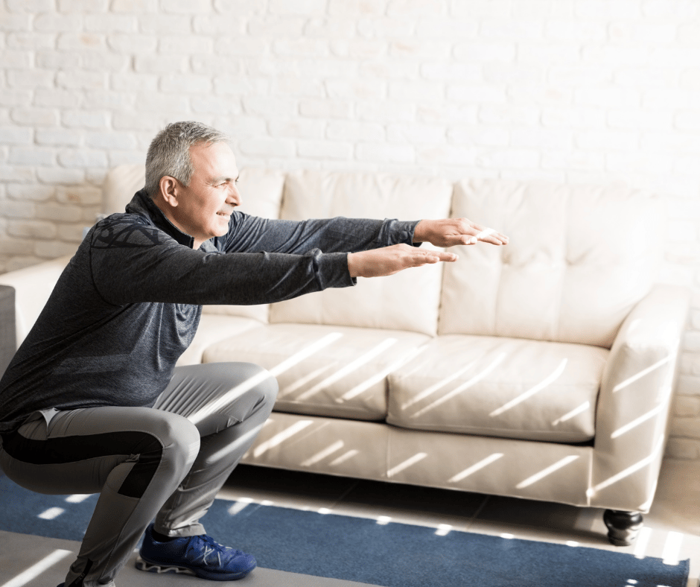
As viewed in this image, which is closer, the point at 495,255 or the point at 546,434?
the point at 546,434

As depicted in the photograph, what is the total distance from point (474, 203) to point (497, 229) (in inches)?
4.6

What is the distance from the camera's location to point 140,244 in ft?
4.86

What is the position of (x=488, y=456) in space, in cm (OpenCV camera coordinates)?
(36, 43, 217)

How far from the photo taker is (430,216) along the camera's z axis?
2.73 m

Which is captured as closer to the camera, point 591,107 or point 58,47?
point 591,107

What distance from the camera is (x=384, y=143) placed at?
3057mm

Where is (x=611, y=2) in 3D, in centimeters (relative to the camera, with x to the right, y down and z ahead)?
(86, -96, 275)

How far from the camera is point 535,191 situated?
269 centimetres

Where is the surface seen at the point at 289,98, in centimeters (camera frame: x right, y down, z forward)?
(-23, -73, 313)

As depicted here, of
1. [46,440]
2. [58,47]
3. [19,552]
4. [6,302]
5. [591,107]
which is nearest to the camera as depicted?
[46,440]

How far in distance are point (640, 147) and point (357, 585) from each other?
176 centimetres

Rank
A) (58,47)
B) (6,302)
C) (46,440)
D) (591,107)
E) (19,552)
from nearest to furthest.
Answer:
(46,440) → (19,552) → (6,302) → (591,107) → (58,47)

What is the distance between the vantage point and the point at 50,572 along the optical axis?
188 centimetres

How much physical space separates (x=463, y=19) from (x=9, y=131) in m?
1.90

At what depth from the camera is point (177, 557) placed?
1.89 m

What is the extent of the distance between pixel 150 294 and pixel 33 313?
1205 mm

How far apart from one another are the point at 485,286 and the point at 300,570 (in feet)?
3.65

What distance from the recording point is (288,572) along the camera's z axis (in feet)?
6.33

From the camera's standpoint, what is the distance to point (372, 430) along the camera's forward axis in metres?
2.27

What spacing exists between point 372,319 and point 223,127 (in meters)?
1.05

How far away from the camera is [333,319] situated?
274cm

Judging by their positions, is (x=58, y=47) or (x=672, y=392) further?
(x=58, y=47)
